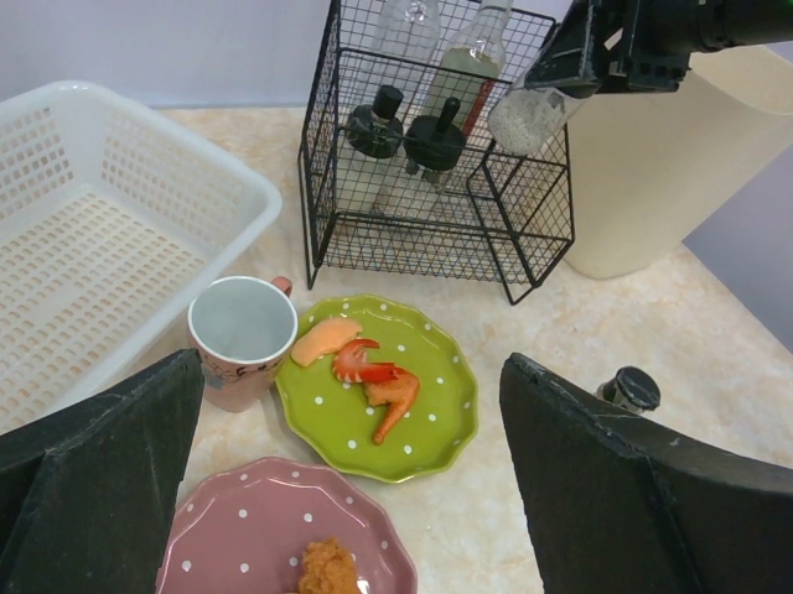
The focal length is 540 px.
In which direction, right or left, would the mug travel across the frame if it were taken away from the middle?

Left.

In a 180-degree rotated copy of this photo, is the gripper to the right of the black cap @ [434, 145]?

Yes.

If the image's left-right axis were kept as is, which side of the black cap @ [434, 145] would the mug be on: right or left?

Left.

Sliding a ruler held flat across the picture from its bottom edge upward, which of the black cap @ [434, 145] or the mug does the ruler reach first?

The mug.

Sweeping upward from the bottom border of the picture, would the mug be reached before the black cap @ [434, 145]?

Yes.

